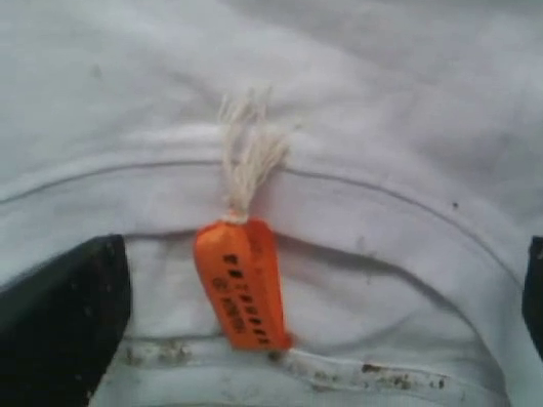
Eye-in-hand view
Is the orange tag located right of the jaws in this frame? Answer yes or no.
No
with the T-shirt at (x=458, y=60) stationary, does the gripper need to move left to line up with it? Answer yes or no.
No
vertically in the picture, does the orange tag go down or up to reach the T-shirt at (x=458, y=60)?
up
